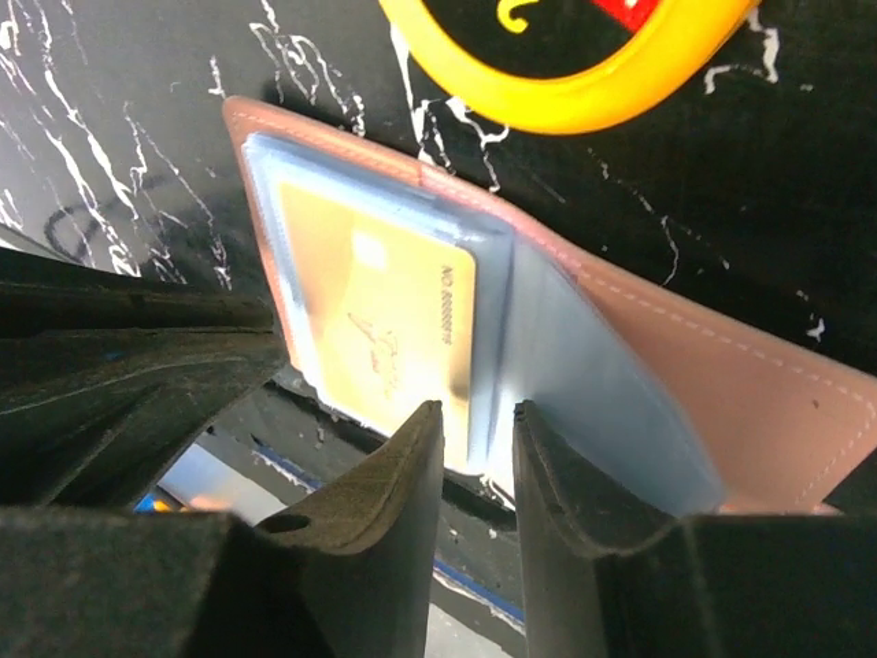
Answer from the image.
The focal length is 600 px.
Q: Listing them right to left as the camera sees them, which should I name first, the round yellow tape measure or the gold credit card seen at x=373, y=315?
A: The round yellow tape measure
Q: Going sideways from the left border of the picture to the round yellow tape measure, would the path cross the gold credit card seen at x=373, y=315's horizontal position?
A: Yes
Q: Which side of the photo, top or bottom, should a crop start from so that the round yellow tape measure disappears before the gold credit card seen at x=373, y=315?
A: Top
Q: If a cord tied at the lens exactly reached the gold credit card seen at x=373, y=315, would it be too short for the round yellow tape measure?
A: No
